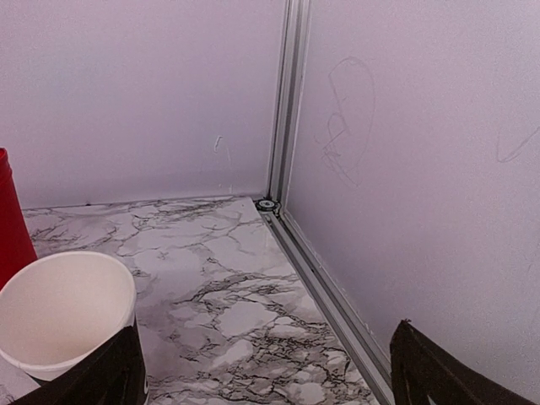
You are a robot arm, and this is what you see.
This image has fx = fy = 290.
What lateral offset separates the red cup at (18, 252) from the gripper's fingertips? Answer in a sentence. -> The sideways correction needed to align the end effector with the red cup at (18, 252) is 22.8 cm left.
Still short of the red cup at (18, 252) after the jaws advance 5.2 cm straight ahead? Return a boolean. -> True
